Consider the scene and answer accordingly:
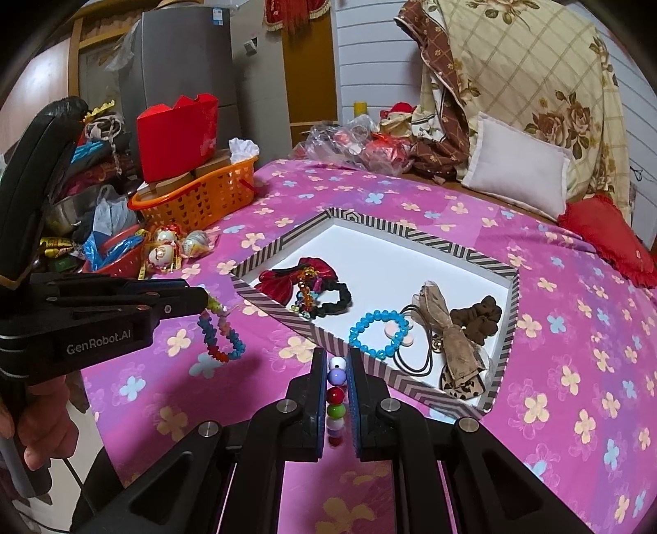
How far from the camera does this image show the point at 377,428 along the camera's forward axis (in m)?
0.07

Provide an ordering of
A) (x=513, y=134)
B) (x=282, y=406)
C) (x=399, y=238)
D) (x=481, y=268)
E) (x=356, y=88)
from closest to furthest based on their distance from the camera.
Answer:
(x=282, y=406) < (x=481, y=268) < (x=399, y=238) < (x=513, y=134) < (x=356, y=88)

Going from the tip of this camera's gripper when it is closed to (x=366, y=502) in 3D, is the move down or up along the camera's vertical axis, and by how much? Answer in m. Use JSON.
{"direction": "down", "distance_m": 0.126}

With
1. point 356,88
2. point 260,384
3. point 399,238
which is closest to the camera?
point 260,384

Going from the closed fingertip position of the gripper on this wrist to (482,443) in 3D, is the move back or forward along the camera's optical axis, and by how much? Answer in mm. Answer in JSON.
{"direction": "back", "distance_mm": 78}

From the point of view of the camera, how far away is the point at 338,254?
385mm

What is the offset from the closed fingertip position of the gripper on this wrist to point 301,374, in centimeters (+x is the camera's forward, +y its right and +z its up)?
(11.2, -3.0, -4.5)

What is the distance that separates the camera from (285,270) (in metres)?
0.33

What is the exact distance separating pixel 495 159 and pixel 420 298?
79.8 centimetres

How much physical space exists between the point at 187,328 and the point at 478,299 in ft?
1.27

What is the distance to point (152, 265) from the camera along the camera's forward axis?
37.7 centimetres

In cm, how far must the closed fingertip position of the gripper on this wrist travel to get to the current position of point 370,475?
11.8

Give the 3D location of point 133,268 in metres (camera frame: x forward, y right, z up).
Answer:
(0.366, -0.368, 0.045)

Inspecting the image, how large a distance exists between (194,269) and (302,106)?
49.48 inches

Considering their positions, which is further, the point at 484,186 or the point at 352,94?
the point at 352,94

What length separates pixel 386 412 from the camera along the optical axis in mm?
72

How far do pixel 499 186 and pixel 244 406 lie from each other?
3.038 ft

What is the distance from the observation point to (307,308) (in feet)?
0.93

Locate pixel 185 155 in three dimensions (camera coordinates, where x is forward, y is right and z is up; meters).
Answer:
(0.415, -0.307, 0.290)

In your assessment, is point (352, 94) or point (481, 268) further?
point (352, 94)

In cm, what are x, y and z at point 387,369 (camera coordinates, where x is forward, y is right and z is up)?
(20.3, 4.8, -6.6)

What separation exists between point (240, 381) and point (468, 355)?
22.1cm

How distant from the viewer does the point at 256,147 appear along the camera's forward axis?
0.54m

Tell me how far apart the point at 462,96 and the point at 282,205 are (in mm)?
819

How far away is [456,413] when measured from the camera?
180 mm

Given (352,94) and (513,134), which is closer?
(513,134)

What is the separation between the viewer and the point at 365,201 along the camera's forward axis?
544mm
